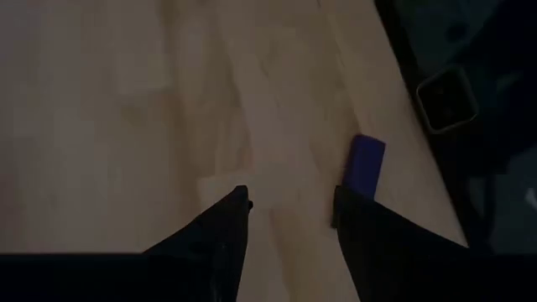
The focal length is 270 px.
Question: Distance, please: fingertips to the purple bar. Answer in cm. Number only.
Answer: 12.1

